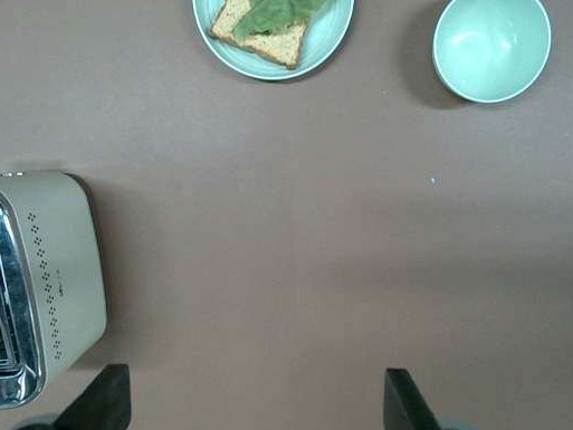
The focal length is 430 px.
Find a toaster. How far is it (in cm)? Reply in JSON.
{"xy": [9, 237], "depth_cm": 43.0}
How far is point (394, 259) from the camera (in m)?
0.602
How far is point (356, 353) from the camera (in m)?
0.626
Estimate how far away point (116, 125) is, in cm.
58.2
